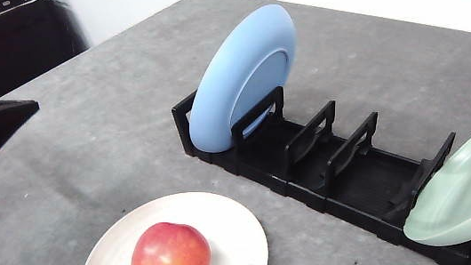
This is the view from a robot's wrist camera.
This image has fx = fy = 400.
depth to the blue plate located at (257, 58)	443 millimeters
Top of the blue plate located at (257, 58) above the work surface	184 millimeters
